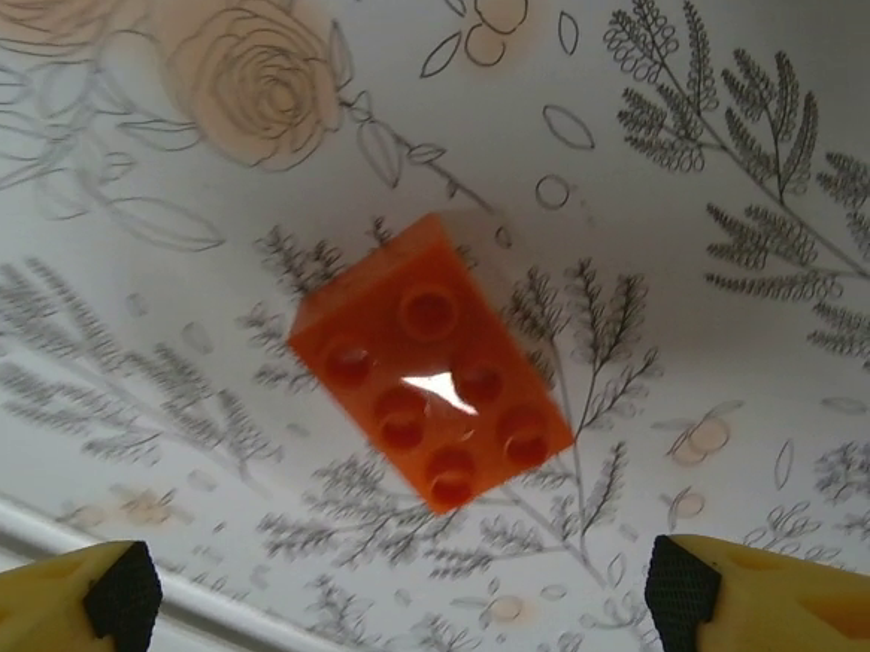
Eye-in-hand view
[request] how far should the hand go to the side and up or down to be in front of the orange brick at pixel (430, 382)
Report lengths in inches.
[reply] Right by 0.2 inches, up by 0.9 inches.
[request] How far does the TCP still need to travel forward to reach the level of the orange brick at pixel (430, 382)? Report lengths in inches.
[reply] 0.7 inches.
